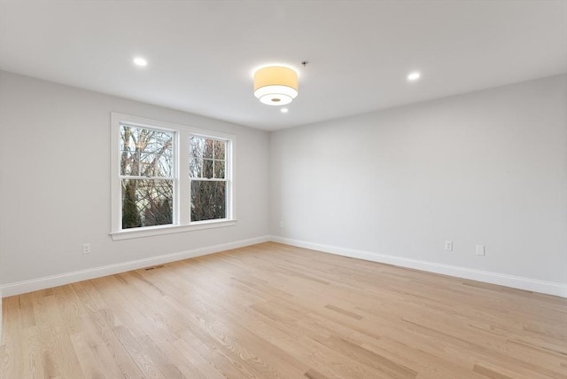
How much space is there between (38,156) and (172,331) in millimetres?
2713

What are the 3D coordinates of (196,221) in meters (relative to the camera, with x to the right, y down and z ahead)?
(-1.61, 0.59, 4.65)

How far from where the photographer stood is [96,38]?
7.29 feet

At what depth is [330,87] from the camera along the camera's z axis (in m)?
3.28

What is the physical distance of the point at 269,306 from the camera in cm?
261

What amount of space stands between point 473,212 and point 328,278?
2.17 meters

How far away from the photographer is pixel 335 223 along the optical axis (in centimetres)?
480

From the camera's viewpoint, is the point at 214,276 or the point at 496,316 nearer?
the point at 496,316

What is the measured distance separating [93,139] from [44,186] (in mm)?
807

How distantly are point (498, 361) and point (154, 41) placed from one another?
12.2 ft

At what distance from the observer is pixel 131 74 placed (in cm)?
292

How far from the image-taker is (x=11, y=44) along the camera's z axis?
7.59ft

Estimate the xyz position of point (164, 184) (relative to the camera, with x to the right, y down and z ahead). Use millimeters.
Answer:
(-2023, -90, 4273)

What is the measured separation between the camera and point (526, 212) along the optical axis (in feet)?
10.1

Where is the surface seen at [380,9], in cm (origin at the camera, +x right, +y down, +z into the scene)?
(71, -132, 185)

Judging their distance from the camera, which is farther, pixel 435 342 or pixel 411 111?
pixel 411 111

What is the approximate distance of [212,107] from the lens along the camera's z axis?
4.14 meters

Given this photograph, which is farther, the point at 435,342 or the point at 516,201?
the point at 516,201

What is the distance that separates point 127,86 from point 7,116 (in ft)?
4.18

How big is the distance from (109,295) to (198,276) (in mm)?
1010

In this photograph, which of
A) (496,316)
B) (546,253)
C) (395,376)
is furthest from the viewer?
(546,253)

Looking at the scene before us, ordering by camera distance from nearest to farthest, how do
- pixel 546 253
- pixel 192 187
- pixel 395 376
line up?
pixel 395 376 → pixel 546 253 → pixel 192 187

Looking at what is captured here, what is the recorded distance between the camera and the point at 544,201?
2.99 metres
